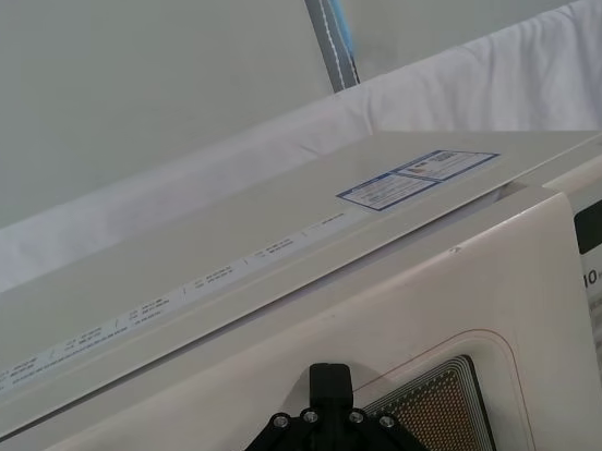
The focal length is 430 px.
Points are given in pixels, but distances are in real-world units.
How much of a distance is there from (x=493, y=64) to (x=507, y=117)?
7.7cm

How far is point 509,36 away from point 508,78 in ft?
0.198

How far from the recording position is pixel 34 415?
17.7 centimetres

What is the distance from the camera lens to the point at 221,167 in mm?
504

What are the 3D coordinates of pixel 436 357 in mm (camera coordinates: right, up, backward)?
(59, -58, -187)

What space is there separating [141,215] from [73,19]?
1.301ft

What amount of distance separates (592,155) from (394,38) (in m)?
0.671

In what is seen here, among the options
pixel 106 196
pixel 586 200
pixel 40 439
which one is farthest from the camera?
pixel 106 196

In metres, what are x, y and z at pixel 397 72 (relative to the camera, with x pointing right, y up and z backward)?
(0.128, 0.203, -0.569)

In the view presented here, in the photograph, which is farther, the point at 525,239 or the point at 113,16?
the point at 113,16

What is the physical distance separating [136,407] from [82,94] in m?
0.653

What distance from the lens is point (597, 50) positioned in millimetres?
650

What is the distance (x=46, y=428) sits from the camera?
6.65 inches

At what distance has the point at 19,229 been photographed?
0.466 metres

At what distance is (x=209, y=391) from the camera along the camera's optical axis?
0.554ft

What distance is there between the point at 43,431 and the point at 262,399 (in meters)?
0.086

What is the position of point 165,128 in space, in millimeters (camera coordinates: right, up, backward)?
(-228, 165, -726)

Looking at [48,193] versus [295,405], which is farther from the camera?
[48,193]

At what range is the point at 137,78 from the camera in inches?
27.65

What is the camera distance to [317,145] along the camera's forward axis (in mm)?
536

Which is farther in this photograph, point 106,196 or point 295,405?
point 106,196

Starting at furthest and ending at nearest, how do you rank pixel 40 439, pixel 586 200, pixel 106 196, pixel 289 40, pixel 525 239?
pixel 289 40 > pixel 106 196 > pixel 586 200 > pixel 525 239 > pixel 40 439

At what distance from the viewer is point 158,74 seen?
709 mm
